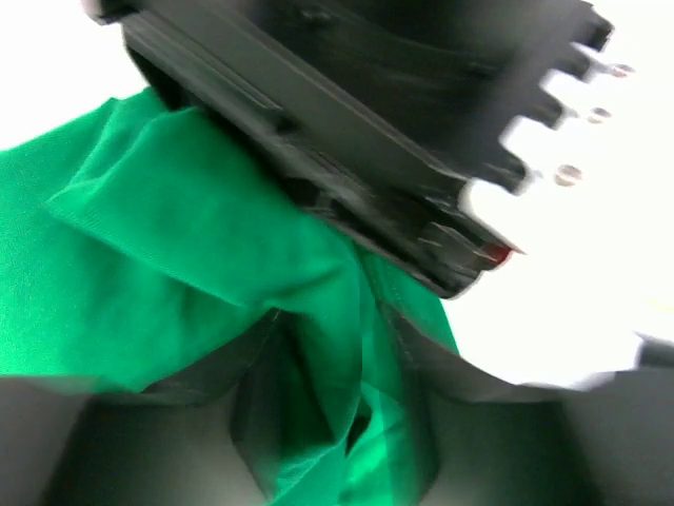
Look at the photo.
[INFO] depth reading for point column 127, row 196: 11.8 centimeters
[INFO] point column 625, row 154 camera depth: 20.1 centimeters
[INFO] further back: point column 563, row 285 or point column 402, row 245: Point column 563, row 285
